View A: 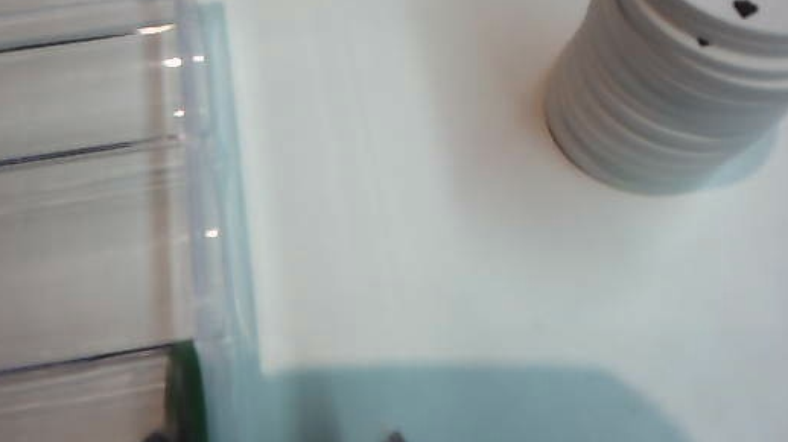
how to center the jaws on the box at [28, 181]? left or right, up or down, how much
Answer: Left: 2.3 inches, then up: 0.1 inches.
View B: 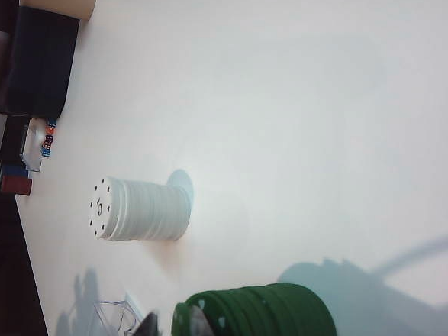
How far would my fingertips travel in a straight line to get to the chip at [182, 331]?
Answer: 1.4 inches.
